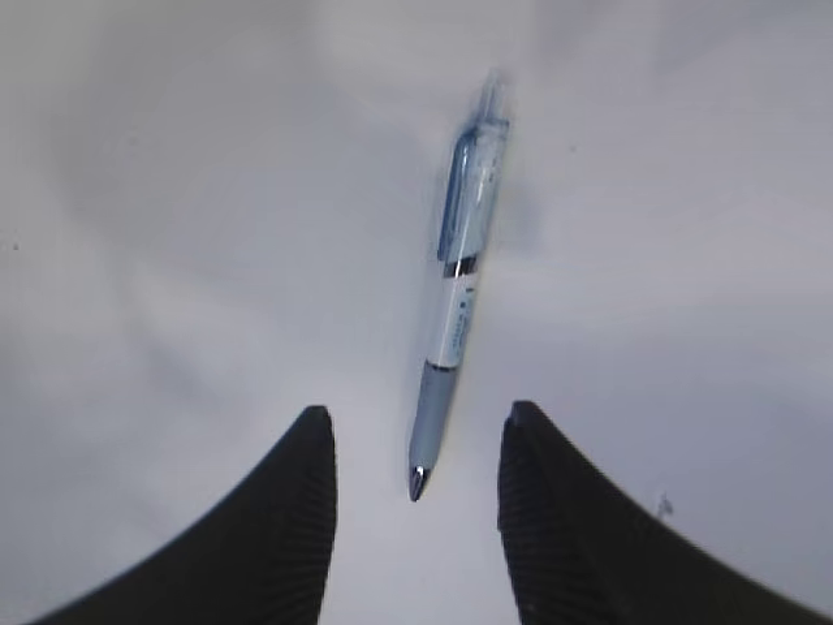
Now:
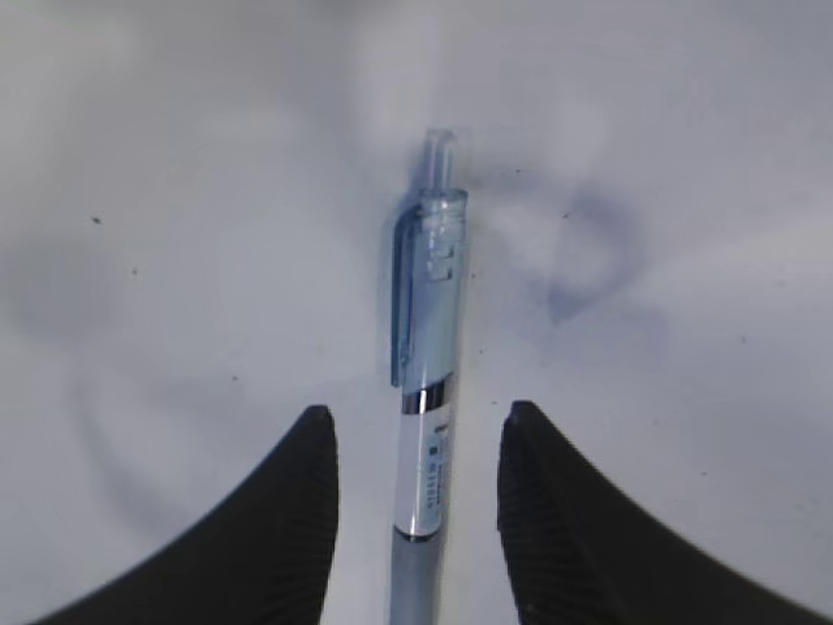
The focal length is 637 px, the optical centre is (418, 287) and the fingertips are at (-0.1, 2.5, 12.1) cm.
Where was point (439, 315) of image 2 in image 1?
[479, 208]
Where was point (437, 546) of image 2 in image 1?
[455, 379]
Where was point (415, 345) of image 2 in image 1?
[459, 228]
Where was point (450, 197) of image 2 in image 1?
[498, 124]
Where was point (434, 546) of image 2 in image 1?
[452, 378]
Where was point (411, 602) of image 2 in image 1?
[429, 424]
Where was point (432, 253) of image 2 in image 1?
[482, 161]
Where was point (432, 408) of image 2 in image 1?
[465, 274]
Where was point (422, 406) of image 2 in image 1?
[457, 273]
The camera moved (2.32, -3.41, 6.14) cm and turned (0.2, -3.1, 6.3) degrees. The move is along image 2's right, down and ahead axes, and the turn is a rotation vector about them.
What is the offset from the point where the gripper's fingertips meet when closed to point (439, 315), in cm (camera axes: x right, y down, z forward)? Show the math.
Match in image 1: (479, 208)
Lens distortion: small
With the camera's turn undone = (479, 208) rotated by (-0.2, 3.1, -6.3) degrees = (505, 202)
Parallax in y = 202 − 315 = -113 px
Pixels from centre = 202 − 287 = -85 px
Depth = (focal length × move down − pixels from centre × move ahead) / parallax = (637 × (-3.41) − (-85) × 6.14) / (-113) = (-2172.17 − (-521.9)) / (-113) = -1650.27 / (-113) = 14.6 cm
Right of the camera = (x − centre x) × depth / focal length = (439 − 418) × 14.6 / 637 = 0.5 cm
Down from the camera = (y − centre y) × depth / focal length = (315 − 287) × 14.6 / 637 = 0.6 cm
From the fingertips = (right, down, depth) − fingertips = (0.5, 0.6, 14.6) − (-0.1, 2.5, 12.1) = (0.6, -1.9, 2.5) cm
Between the fingers? no
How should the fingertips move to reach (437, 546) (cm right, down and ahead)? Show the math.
Match in image 1: (455, 379)
Lens distortion: small
With the camera's turn undone = (455, 379) rotated by (-0.2, 3.1, -6.3) degrees = (500, 375)
Parallax in y = 375 − 546 = -171 px
Pixels from centre = 375 − 287 = 88 px
Depth = (focal length × move down − pixels from centre × move ahead) / parallax = (637 × (-3.41) − 88 × 6.14) / (-171) = (-2172.17 − 540.32) / (-171) = -2712.49 / (-171) = 15.9 cm
Right of the camera = (x − centre x) × depth / focal length = (437 − 418) × 15.9 / 637 = 0.5 cm
Down from the camera = (y − centre y) × depth / focal length = (546 − 287) × 15.9 / 637 = 6.5 cm
From the fingertips = (right, down, depth) − fingertips = (0.5, 6.5, 15.9) − (-0.1, 2.5, 12.1) = (0.6, 4.0, 3.8) cm
Between the fingers? no
